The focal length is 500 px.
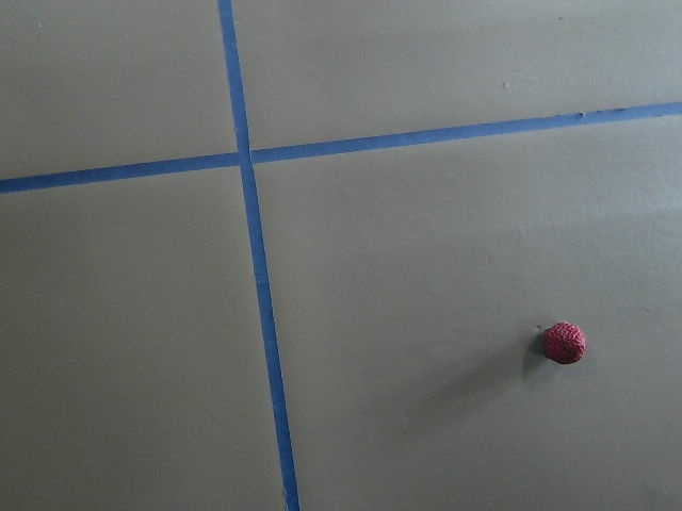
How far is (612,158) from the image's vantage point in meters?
0.390

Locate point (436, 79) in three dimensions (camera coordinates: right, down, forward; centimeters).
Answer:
(7.2, -13.7, 37.8)

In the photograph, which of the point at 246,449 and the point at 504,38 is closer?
the point at 246,449

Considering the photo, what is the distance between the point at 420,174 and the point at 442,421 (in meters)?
0.187

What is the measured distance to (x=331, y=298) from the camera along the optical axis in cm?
36.8

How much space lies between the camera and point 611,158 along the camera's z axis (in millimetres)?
390

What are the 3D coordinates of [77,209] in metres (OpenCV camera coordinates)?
(-0.188, -0.035, 0.352)

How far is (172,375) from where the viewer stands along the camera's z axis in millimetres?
356

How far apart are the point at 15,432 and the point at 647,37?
22.14 inches

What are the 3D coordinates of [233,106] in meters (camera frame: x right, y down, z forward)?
(-0.079, -0.111, 0.364)

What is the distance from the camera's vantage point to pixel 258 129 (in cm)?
36.5

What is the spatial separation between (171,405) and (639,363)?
0.359m

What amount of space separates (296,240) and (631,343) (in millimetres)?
274

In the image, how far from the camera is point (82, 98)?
13.94 inches

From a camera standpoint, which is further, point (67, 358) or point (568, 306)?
point (568, 306)

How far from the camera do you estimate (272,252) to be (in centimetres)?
36.4

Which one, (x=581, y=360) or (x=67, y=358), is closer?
(x=67, y=358)

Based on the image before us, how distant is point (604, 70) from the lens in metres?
0.391

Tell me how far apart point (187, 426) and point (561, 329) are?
279 millimetres

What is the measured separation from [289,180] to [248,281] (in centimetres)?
8.0

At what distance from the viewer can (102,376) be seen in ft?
1.152
